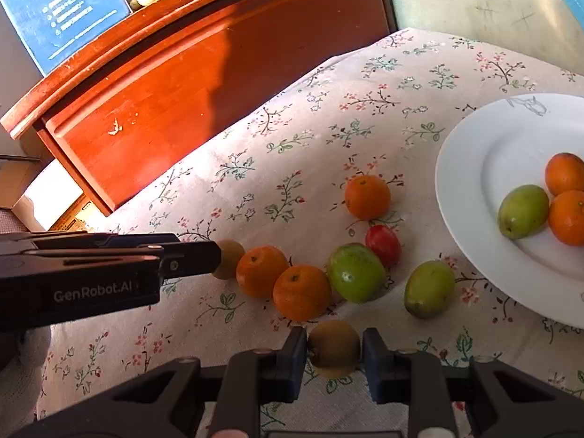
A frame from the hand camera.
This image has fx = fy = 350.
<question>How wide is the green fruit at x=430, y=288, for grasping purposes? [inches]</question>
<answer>Maybe 1 inch.</answer>
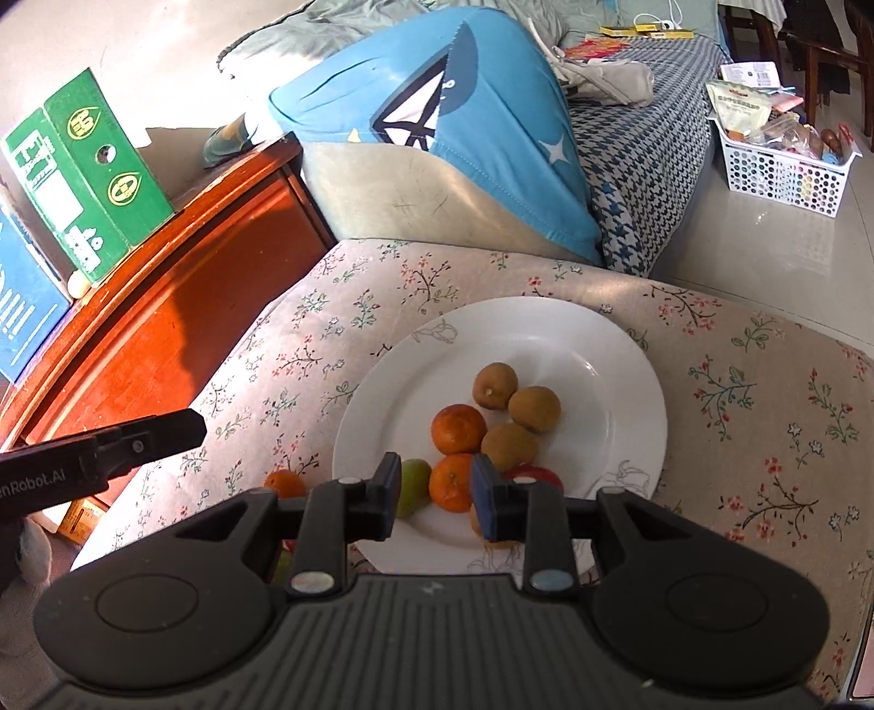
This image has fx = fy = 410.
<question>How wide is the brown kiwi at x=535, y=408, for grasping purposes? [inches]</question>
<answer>Maybe 1 inch.</answer>
